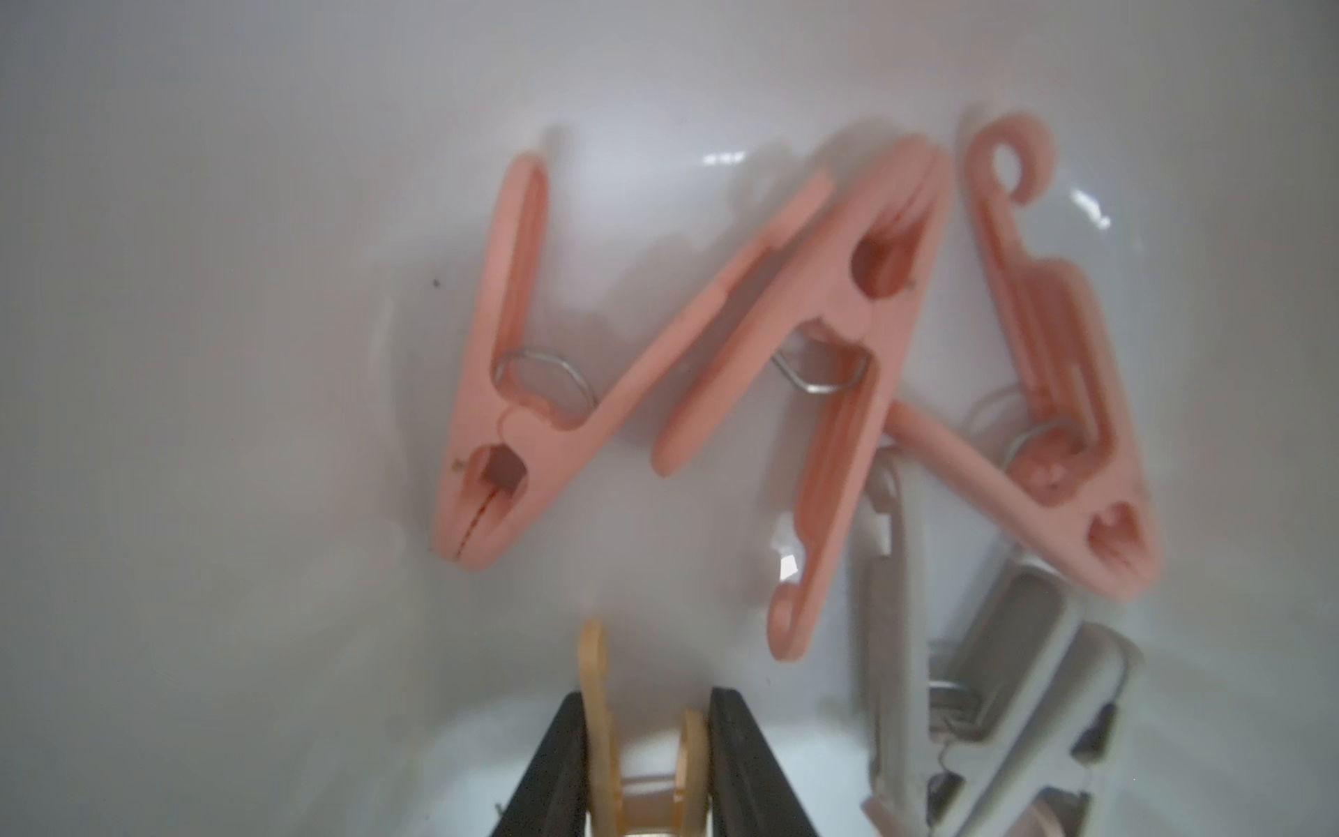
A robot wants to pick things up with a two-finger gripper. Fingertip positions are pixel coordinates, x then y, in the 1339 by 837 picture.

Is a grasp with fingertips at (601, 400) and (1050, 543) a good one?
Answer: No

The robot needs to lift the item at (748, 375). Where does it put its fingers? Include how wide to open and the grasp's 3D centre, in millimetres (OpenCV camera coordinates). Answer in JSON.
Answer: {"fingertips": [[423, 370], [919, 375]], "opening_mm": 83, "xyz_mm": [4, -11, 78]}

